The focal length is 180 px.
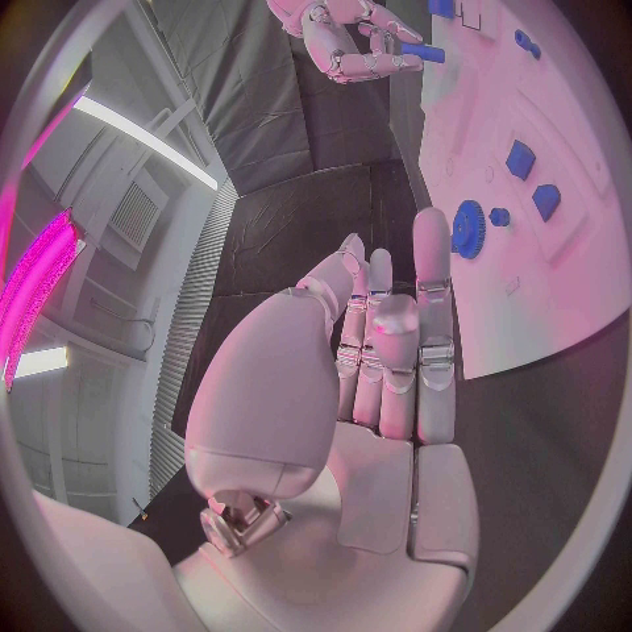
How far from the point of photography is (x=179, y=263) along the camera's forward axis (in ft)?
5.84

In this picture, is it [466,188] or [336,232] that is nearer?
[466,188]

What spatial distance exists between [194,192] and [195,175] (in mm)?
619

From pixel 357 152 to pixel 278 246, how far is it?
27.91 inches

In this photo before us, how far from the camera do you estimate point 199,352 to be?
1068 mm

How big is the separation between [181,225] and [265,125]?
185.4 centimetres

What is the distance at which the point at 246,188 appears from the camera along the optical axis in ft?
4.48

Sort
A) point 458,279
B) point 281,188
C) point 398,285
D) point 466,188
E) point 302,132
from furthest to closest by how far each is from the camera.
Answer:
point 281,188 > point 302,132 > point 398,285 > point 458,279 > point 466,188

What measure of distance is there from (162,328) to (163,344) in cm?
18.5

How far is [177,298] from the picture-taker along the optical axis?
5.208 ft

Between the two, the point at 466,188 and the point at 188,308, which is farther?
the point at 188,308

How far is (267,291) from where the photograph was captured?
38.81 inches

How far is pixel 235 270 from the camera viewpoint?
1.18 m

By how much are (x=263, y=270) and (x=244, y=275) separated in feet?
0.56

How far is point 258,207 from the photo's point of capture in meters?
1.27

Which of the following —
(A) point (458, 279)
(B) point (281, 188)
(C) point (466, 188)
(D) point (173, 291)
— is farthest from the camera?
(D) point (173, 291)

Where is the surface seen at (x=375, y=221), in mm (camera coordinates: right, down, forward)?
(283, -382, 843)

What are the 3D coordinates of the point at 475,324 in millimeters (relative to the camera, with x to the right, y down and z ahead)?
(197, 8, 178)

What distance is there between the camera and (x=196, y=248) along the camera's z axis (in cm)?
169.7

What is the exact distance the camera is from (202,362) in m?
1.02

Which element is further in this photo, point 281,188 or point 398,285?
point 281,188

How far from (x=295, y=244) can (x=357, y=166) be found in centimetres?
58.5

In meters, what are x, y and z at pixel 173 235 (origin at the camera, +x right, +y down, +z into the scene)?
(-2.027, -0.899, 1.918)
